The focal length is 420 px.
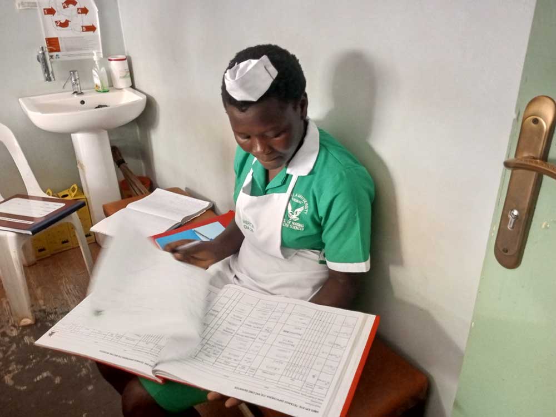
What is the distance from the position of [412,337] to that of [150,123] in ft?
5.79

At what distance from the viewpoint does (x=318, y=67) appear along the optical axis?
1.03 meters

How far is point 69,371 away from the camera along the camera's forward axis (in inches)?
60.9

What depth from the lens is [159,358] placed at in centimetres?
79

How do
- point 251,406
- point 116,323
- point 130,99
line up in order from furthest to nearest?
point 130,99, point 251,406, point 116,323

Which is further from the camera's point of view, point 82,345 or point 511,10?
point 82,345

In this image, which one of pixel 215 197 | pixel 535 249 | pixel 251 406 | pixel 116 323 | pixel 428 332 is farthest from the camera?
pixel 215 197

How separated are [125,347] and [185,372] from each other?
0.55ft

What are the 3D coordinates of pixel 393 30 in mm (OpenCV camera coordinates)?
(228, -353, 831)

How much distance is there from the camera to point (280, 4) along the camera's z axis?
3.58 feet

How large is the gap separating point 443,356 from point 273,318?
1.38 feet

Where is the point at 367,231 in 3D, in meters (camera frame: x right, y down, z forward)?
(0.20, 0.05, 0.93)

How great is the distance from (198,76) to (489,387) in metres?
1.36

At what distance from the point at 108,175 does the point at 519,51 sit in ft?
6.41

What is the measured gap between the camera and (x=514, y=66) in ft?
2.17

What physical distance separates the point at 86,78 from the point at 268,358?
2083 mm

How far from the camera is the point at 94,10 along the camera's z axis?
2.17 m

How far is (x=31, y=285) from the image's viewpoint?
202 cm

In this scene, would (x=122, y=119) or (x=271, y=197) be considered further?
(x=122, y=119)

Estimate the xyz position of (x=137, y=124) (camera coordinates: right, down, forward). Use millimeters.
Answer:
(-829, -496, 2469)

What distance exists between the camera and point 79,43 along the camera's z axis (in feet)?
7.19

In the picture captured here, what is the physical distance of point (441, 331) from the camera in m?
0.95

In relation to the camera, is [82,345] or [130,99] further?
[130,99]
